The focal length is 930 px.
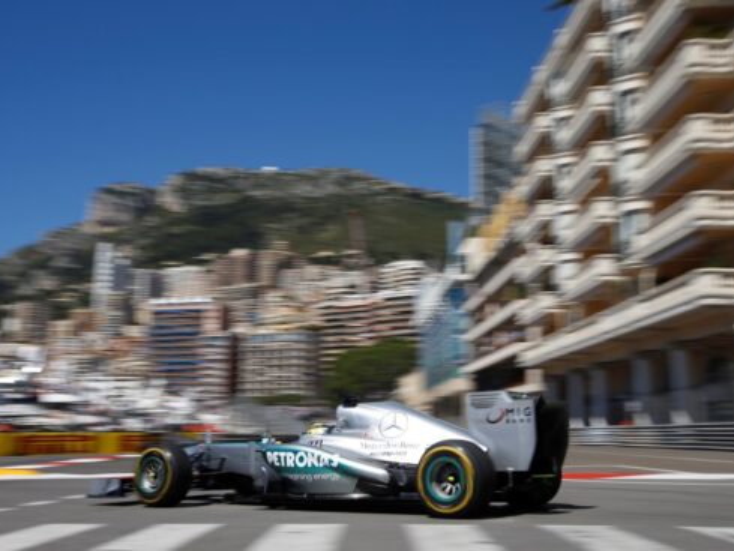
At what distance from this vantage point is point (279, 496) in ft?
30.1

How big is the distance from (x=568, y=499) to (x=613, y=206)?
97.6 ft

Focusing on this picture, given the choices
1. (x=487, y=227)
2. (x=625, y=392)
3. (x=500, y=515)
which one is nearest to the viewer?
(x=500, y=515)

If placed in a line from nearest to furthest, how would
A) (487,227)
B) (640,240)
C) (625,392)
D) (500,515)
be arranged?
1. (500,515)
2. (640,240)
3. (625,392)
4. (487,227)

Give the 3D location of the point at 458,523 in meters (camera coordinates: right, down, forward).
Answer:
(0.76, 2.06, 7.73)

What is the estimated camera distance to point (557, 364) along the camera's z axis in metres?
47.1

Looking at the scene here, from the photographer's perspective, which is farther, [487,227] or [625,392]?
[487,227]

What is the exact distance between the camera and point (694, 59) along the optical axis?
29.3 meters

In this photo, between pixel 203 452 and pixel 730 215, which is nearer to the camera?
pixel 203 452

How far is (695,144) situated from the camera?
28.8 m

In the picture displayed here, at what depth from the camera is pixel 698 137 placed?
2878cm

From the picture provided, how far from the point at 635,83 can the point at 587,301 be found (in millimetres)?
10977

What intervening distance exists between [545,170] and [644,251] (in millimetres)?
17590

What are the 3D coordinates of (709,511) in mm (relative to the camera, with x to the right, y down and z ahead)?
(3227, 2222, 8781)

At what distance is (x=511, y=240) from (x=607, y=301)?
57.6ft

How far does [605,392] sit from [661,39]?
56.7ft

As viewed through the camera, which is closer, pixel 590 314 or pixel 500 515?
pixel 500 515

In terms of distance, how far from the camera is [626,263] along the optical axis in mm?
35166

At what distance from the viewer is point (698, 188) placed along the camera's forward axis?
106ft

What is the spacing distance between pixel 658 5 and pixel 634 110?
12.8ft

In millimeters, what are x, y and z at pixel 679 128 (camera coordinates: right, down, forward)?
(10079, -4748, 30059)

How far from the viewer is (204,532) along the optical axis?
7.40 m

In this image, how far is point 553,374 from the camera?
51232 mm
